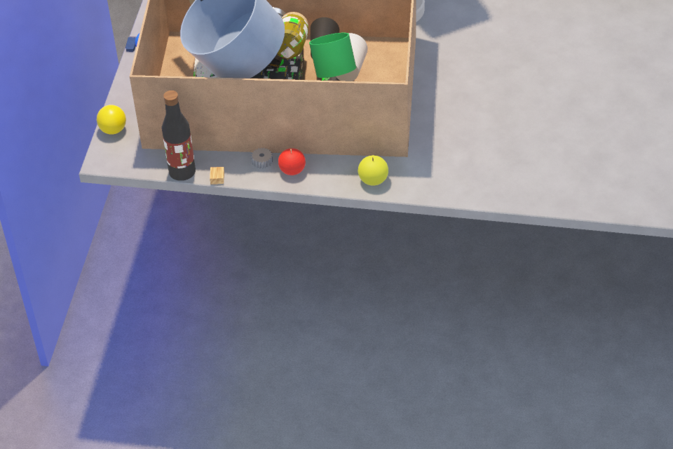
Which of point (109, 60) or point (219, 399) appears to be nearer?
point (219, 399)

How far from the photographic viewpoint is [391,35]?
3858 mm

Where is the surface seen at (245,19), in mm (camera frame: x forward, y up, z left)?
(3605, 458, 204)

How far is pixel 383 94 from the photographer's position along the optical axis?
136.25 inches

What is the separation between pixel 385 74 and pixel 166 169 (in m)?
0.574

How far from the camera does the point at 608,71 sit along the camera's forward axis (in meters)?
3.760

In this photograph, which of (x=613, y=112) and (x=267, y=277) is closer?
(x=613, y=112)

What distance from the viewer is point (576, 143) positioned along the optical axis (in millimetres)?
3607

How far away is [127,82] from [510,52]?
0.907 metres

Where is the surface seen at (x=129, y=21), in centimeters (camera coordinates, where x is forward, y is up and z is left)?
(505.9, 63.6, 64.9)

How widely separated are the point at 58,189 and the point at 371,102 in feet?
3.322

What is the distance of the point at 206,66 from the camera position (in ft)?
11.486

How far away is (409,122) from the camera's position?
3599mm

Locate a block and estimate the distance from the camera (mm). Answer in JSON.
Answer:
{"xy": [216, 175], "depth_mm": 3554}

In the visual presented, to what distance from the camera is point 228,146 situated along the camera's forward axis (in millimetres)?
3618

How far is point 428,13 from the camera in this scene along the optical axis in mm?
3920

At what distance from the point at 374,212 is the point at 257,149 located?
93.3cm

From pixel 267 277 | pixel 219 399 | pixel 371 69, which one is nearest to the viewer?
pixel 371 69

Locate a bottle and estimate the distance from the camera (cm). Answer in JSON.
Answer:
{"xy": [177, 139], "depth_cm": 347.8}
